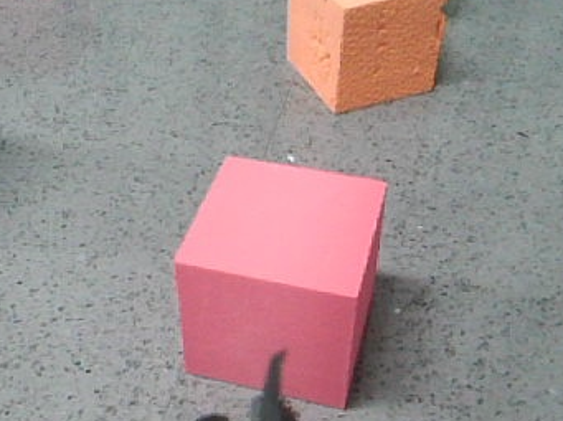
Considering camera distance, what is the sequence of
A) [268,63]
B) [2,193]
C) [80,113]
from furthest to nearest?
1. [268,63]
2. [80,113]
3. [2,193]

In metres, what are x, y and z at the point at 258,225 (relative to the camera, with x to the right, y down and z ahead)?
(-0.008, 0.005, 0.279)

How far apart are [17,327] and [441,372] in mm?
167

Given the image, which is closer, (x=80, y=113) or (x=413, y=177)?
(x=413, y=177)

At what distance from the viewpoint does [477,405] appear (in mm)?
296

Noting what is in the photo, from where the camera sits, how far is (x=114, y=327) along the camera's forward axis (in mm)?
321

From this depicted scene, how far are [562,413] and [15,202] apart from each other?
0.253 metres

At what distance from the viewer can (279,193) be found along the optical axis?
11.49 inches

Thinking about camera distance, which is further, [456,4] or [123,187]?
[456,4]

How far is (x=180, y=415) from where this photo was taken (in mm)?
290

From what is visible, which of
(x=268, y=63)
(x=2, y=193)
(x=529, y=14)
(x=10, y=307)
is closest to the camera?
(x=10, y=307)

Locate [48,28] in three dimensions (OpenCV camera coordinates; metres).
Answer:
(-0.144, -0.112, 0.504)

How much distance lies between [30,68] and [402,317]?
0.887 ft

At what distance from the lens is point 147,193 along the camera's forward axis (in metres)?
0.385

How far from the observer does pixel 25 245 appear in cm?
35.7

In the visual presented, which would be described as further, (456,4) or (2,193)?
(456,4)

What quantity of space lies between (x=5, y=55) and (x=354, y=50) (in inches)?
8.27

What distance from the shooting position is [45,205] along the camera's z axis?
377 mm

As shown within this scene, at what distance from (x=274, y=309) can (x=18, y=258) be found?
0.463 ft

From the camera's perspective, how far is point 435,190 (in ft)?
1.277

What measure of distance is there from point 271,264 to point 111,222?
0.424 feet

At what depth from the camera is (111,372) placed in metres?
0.303

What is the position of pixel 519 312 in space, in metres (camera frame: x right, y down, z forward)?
(0.095, 0.041, 0.331)
